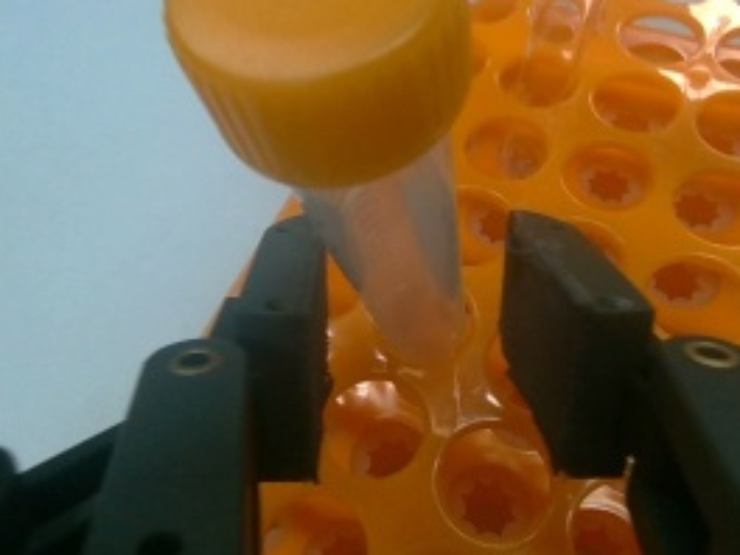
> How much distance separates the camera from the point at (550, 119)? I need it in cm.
Roughly 13.6 cm from the viewpoint.
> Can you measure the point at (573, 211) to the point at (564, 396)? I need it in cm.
Roughly 5.8 cm.
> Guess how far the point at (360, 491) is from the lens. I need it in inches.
Looks like 4.0 in.
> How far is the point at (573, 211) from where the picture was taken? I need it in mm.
It's roughly 123 mm from the lens.
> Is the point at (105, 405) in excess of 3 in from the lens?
Yes
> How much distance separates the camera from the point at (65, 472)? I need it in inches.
Its depth is about 2.6 in.
